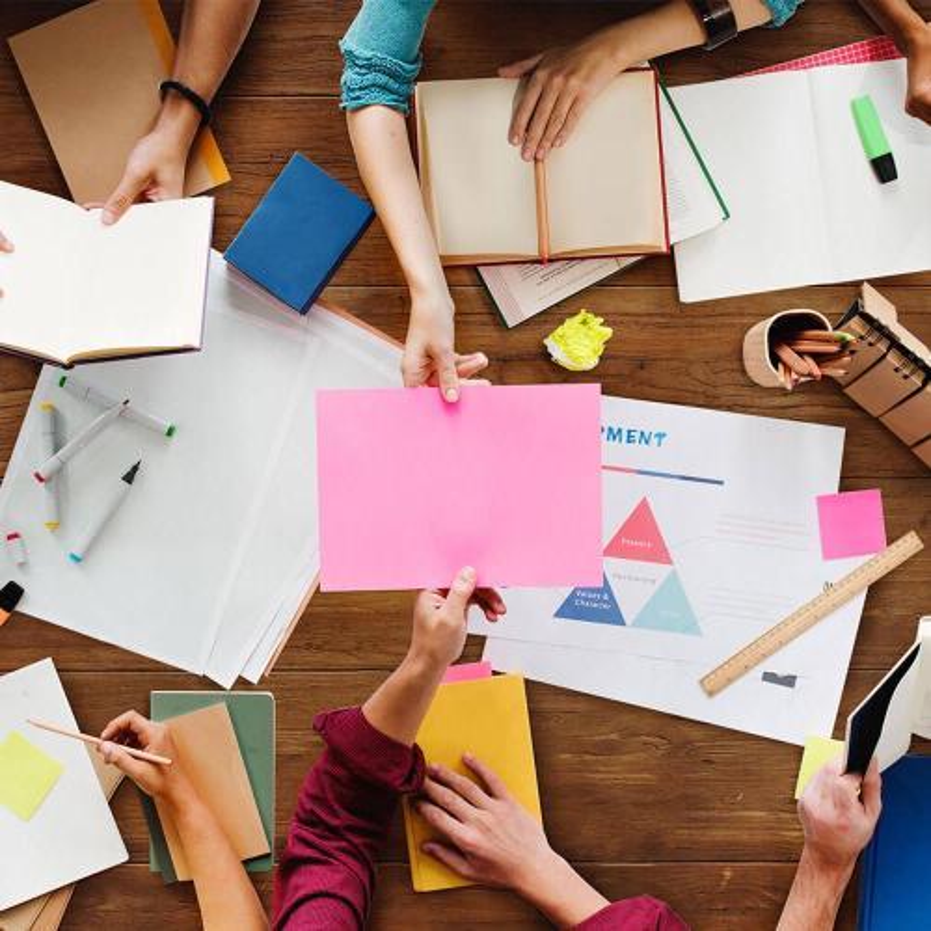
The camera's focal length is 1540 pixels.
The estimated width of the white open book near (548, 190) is 0.27 m.
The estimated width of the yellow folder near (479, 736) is 0.14 m.
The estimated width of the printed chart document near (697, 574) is 0.38 m.
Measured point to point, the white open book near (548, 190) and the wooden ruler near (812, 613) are 0.56 m apart.
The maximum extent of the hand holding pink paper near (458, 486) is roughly 0.28 m.
